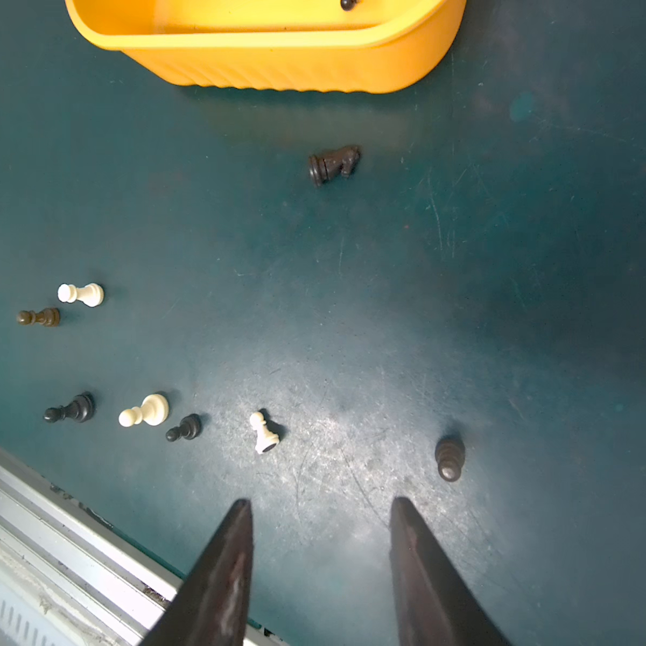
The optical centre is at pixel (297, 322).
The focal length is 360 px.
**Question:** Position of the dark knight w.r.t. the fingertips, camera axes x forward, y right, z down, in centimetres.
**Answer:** (13.3, 1.6, -14.1)

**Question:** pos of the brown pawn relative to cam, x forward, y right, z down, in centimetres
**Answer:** (19.4, 7.6, 6.9)

